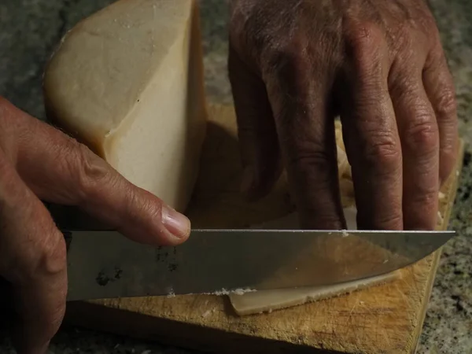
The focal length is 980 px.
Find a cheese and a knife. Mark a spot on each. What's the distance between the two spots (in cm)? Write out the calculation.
Cheese: at (301, 293), depth ≈ 49.8 cm
Knife: at (236, 260), depth ≈ 49.0 cm
Gap across the image ≈ 3.7 cm
Depth gap = 49.8 - 49.0 = 0.8 cm
Total distance = √(gap across the image² + depth gap²) = √(3.7² + 0.8²) = 3.8 cm
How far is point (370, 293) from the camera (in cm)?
50.3
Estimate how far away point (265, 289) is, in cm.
49.9
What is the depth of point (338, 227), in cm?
49.2
